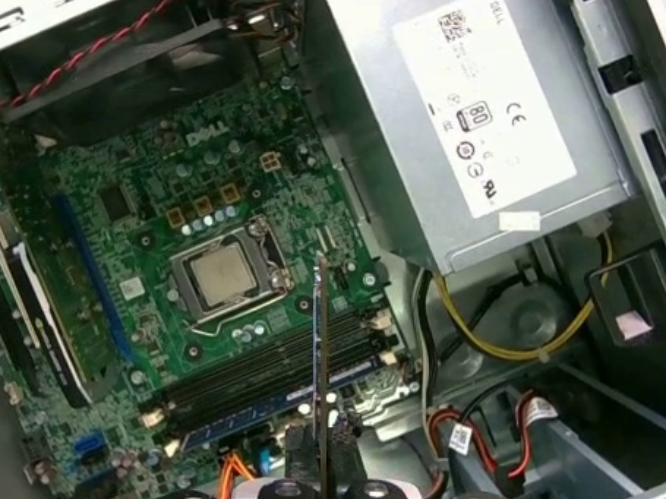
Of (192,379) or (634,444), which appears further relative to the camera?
(192,379)

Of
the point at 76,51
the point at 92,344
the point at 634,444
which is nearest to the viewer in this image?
the point at 76,51

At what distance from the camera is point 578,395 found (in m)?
0.334

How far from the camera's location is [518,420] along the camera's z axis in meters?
0.317

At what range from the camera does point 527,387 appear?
368 mm

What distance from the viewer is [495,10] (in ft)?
0.713

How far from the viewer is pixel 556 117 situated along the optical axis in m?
0.222

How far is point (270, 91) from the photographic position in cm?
35.2

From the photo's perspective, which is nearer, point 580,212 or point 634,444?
point 580,212

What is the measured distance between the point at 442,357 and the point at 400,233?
5.06 inches

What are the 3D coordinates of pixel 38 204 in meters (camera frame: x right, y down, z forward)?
(-0.162, -0.025, 0.306)

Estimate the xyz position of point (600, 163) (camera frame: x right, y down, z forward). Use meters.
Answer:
(0.100, -0.033, 0.224)

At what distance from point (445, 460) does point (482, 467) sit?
55 mm

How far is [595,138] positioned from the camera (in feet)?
0.733

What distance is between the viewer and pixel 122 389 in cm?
35.6

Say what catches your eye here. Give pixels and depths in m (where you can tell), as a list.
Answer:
- thin ram [321, 332]
- processor socket [220, 280]: 0.351 m

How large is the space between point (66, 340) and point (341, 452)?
0.626 ft

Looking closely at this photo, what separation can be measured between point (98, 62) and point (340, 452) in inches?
6.30
